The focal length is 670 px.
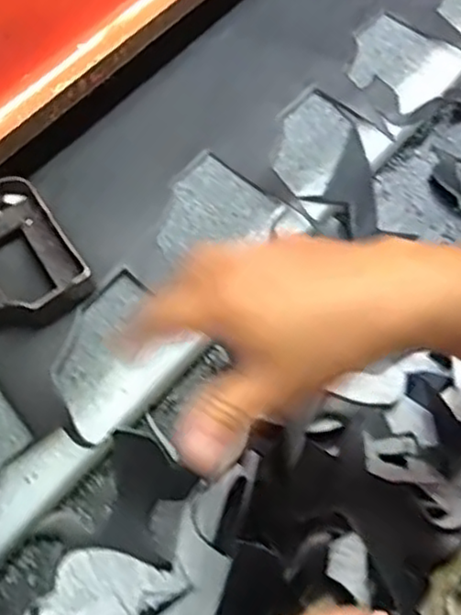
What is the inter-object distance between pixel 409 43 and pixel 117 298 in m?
0.344

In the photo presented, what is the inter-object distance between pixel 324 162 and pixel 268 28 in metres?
0.166

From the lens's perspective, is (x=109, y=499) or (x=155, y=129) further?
(x=155, y=129)

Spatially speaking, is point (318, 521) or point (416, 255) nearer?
point (416, 255)

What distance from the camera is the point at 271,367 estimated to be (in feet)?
1.046

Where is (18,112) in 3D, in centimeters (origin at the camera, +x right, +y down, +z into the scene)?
(-15.1, -13.9, 45.1)

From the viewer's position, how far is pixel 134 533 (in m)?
0.449

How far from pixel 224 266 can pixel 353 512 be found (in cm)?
18.9

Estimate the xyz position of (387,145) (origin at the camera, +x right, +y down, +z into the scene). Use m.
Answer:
(0.125, -0.132, 0.539)

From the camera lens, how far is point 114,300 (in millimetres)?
476

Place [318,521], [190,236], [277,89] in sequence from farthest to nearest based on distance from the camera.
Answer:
1. [277,89]
2. [190,236]
3. [318,521]

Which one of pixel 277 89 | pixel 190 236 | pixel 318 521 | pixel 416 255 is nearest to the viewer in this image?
pixel 416 255

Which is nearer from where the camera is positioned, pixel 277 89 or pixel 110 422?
pixel 110 422

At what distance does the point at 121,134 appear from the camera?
0.547 meters

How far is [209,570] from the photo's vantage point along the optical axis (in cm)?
41.5

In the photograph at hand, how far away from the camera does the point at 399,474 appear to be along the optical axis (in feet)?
1.437

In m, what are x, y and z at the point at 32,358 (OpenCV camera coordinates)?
(-0.134, 0.034, 0.451)

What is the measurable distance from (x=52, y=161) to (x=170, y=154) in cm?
10.2

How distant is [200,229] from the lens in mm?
502

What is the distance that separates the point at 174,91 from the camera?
1.860 feet

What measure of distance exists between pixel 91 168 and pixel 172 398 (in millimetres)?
196

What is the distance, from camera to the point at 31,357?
452mm

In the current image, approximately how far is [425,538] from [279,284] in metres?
0.204
